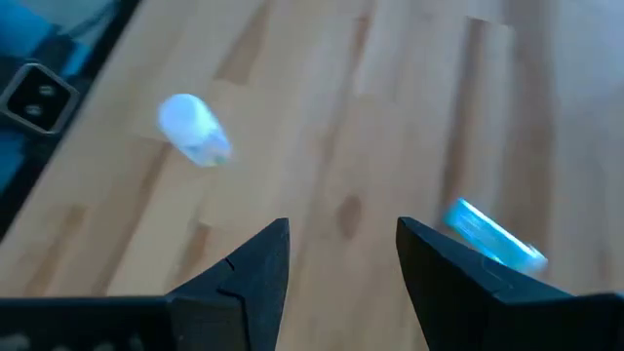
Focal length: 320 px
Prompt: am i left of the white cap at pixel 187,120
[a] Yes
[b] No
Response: [b]

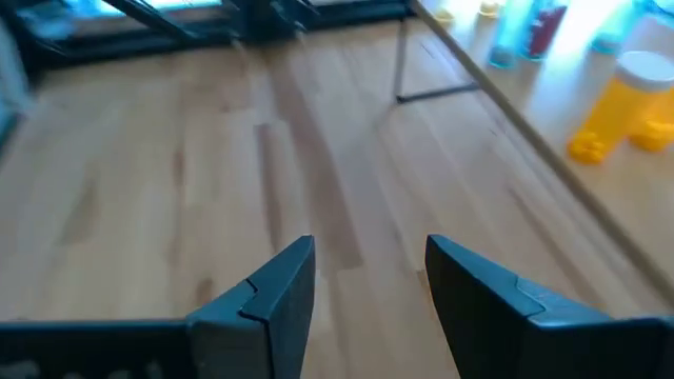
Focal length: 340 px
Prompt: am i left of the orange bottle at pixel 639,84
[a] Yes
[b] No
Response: [a]

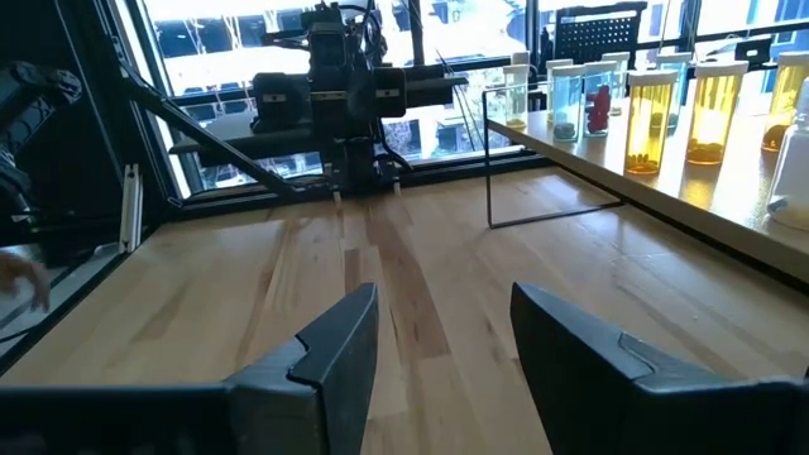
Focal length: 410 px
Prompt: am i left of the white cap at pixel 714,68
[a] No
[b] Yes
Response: [b]

